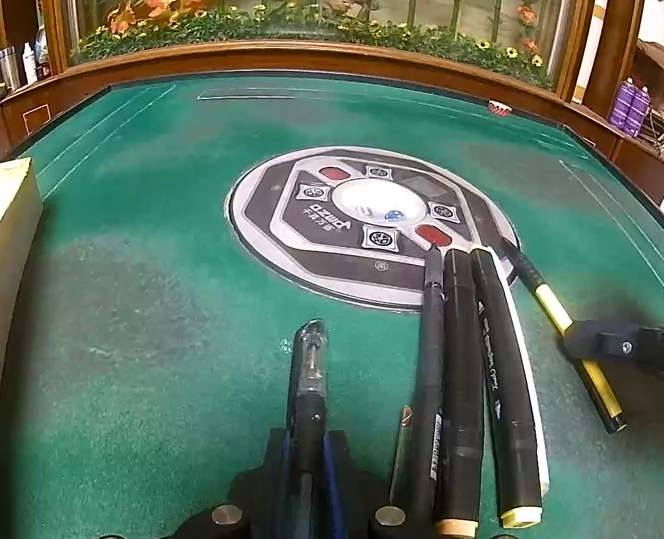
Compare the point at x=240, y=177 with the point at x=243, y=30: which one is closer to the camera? The point at x=240, y=177
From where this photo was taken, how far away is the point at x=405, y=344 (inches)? 6.4 inches
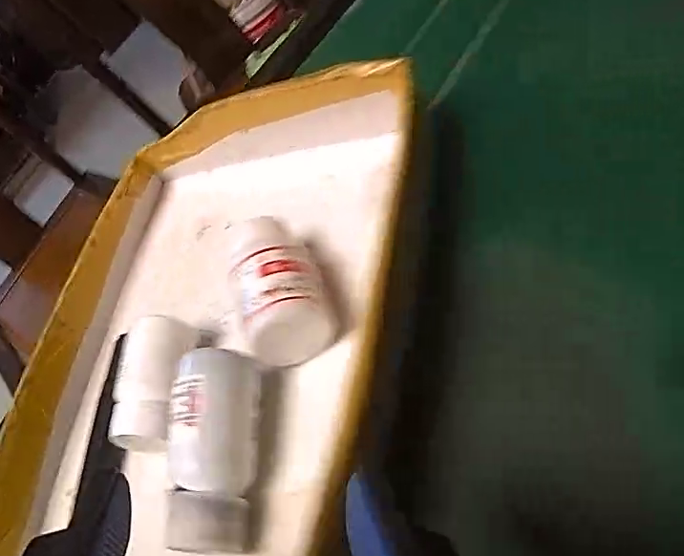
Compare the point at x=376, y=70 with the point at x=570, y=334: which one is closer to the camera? The point at x=570, y=334
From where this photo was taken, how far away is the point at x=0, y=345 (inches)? 38.0 inches
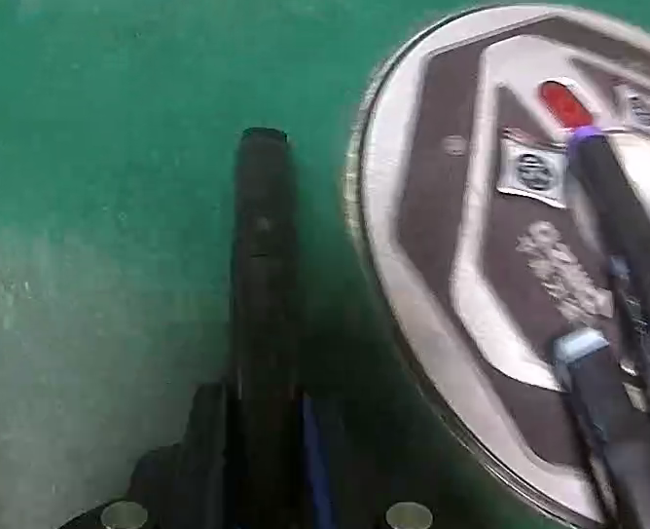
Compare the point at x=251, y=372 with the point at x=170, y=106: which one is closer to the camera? The point at x=251, y=372
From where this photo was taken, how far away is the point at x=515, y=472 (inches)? 5.2 inches
